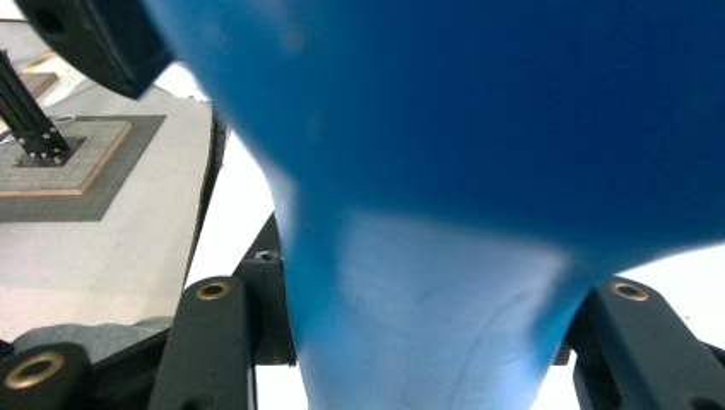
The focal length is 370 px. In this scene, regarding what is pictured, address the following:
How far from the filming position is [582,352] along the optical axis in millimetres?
73

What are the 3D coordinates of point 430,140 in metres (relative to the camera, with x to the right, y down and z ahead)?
(0.008, -0.007, 0.043)

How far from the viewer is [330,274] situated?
0.06 meters

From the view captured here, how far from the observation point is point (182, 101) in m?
1.65

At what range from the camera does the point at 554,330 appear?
6.9 cm

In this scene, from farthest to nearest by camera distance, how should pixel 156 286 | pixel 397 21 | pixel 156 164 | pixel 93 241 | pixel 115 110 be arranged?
1. pixel 115 110
2. pixel 156 164
3. pixel 93 241
4. pixel 156 286
5. pixel 397 21

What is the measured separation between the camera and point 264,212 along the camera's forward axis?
10.75 inches

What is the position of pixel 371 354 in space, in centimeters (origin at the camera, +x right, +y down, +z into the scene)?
(0.2, 2.8, 7.0)

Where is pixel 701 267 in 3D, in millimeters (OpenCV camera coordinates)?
(221, 41, 240)

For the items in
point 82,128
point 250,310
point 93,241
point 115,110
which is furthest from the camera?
point 115,110

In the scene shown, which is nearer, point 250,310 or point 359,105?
point 359,105

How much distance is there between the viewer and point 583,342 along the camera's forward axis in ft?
0.24

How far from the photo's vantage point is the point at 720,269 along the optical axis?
0.24 meters

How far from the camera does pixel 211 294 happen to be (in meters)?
0.08

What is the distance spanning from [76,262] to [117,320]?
26.2 centimetres

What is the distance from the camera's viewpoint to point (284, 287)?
0.263ft

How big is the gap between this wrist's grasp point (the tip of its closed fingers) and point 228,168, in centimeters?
23.3

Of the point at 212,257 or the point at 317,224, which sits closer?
the point at 317,224

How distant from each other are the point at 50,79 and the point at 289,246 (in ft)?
7.68

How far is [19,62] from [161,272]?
1.76 metres

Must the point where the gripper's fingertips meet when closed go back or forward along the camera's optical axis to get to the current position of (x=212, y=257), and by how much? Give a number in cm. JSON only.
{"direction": "forward", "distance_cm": 13.2}

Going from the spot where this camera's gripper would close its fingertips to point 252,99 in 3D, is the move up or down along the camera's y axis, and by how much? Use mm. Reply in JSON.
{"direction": "up", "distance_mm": 20}

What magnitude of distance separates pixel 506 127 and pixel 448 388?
2.16 inches

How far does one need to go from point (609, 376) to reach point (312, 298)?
55mm

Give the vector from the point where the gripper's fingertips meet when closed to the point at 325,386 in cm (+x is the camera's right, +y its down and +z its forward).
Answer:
(-1.7, 3.4, -3.1)

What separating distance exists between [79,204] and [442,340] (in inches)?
57.45

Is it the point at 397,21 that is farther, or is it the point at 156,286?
the point at 156,286
